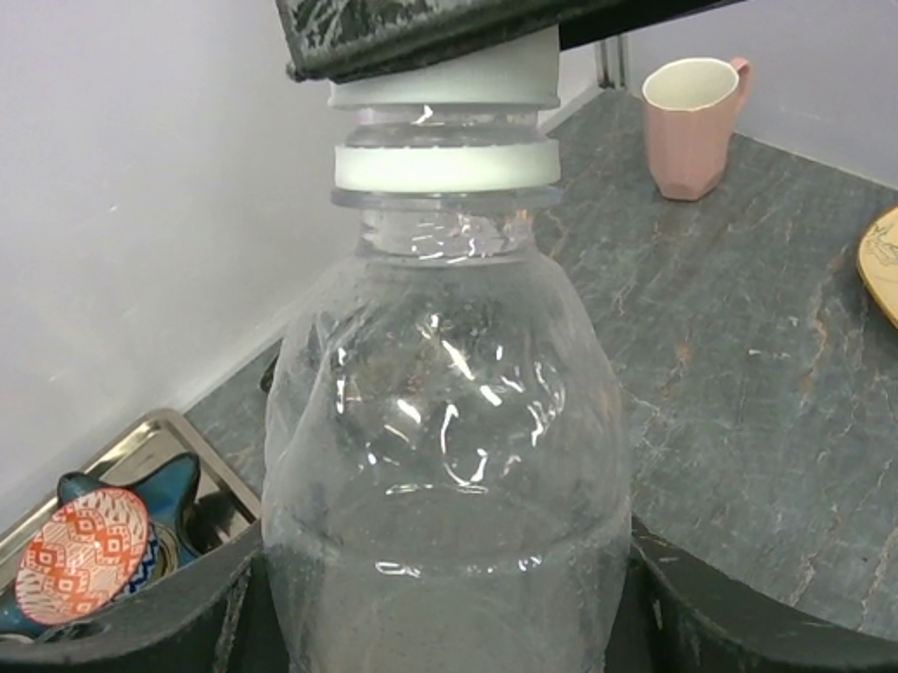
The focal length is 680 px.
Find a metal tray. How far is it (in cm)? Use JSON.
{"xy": [227, 506], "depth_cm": 61.3}
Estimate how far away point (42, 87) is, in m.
0.501
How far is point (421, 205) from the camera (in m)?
0.088
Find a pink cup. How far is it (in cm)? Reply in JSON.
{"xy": [696, 96], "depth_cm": 63.4}
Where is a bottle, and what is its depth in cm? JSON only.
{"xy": [445, 488], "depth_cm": 8.4}
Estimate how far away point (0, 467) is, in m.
0.635
